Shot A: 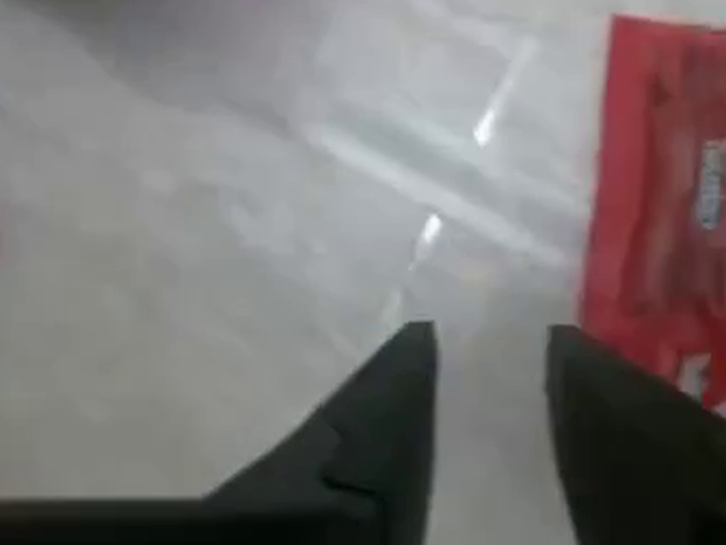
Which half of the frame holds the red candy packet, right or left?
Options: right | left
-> right
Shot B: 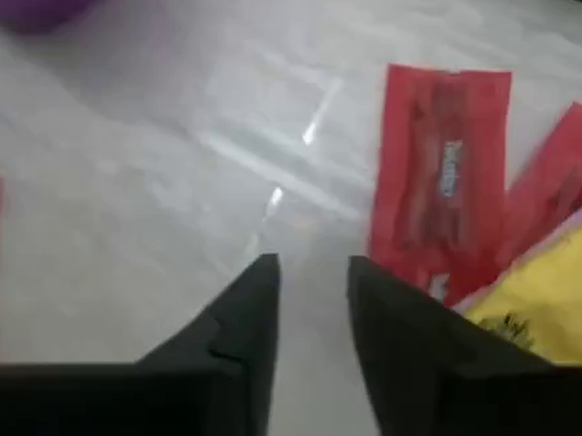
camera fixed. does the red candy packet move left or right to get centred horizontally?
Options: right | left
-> left
